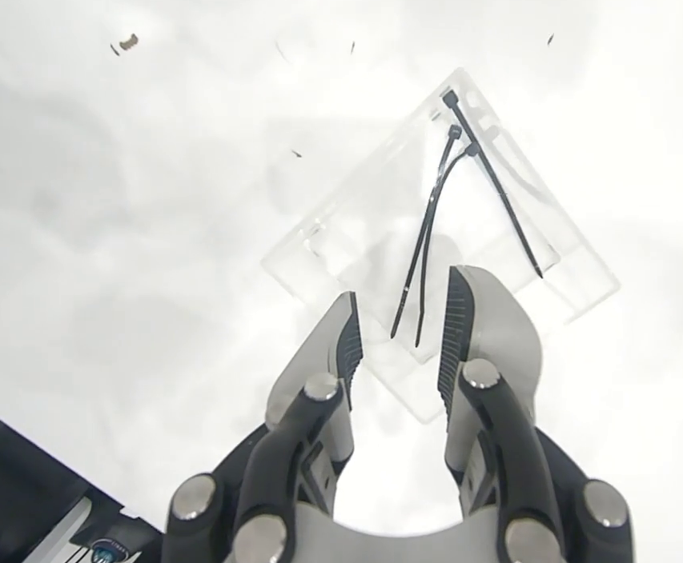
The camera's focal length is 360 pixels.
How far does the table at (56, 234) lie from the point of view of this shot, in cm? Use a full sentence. The depth of the table at (56, 234) is 19.8 cm.
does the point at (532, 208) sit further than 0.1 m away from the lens Yes.
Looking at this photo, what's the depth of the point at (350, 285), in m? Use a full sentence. The camera is separated from the point at (350, 285) by 0.178 m.
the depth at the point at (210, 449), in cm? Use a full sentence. From the lens, the point at (210, 449) is about 22.4 cm away.
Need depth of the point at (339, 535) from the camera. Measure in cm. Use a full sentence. The point at (339, 535) has a depth from the camera of 6.2 cm.
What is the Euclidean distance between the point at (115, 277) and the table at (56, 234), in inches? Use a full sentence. A straight line from the point at (115, 277) to the table at (56, 234) would be 1.2 in long.
